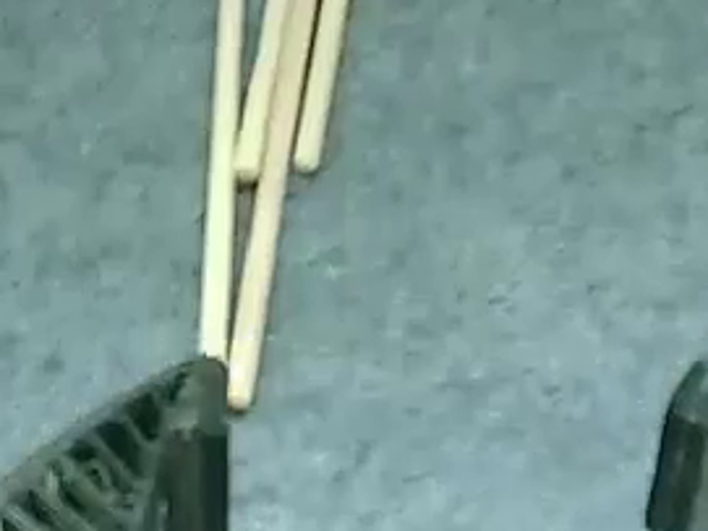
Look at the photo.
- Check: the surface at column 552, row 341 nearer than 20 centimetres to camera? Yes or no?
- No
- Compute the norm of the vector from the surface at column 657, row 187 to the surface at column 552, row 341. Measure in cm. Answer in a sentence.
- The surface at column 657, row 187 and the surface at column 552, row 341 are 4.2 centimetres apart.
- Quick sanity check: the surface at column 137, row 58 more than 15 centimetres out from the camera? Yes or no?
- Yes
- Find the distance between the surface at column 22, row 126 and the camera. Measure in cm. Answer in a sentence.
- The distance between the lens and the surface at column 22, row 126 is 29.2 centimetres.
- Is the surface at column 249, row 513 farther from the camera than the surface at column 437, row 3, or is it the other way around? Answer in a sentence.
- Measured from the camera, the farther of the surface at column 249, row 513 and the surface at column 437, row 3 is the surface at column 437, row 3.
- Compute the depth of the surface at column 429, row 472 in camera coordinates. Measure in cm. Answer in a sentence.
- The z-distance from the camera to the surface at column 429, row 472 is 24.4 centimetres.
- Depth estimate for the surface at column 657, row 187, please. Measure in cm. Answer in a sentence.
- From the viewpoint of this photo, the surface at column 657, row 187 is 25.9 centimetres away.
- How much is the distance from the surface at column 429, row 472 to the surface at column 137, row 58 in cm? Answer in a sentence.
- The Euclidean distance from the surface at column 429, row 472 to the surface at column 137, row 58 measures 12.7 centimetres.
